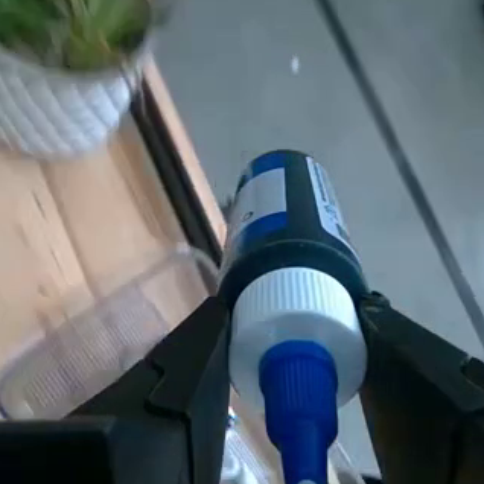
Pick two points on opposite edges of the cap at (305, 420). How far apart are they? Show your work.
True size: about 1.2 cm
Opposite edges: (265, 420), (337, 420)
Apparent size = 337 - 265 = 72 px
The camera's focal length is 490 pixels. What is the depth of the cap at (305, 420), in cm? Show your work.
Depth = focal length * true size / apparent size = 490 * 1.2 / 72 = 8.2 cm
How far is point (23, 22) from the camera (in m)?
0.298
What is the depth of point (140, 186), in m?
0.447
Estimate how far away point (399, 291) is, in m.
1.688
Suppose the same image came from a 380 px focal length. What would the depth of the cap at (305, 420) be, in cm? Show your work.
Depth = focal length * true size / apparent size = 380 * 1.2 / 72 = 6.3 cm
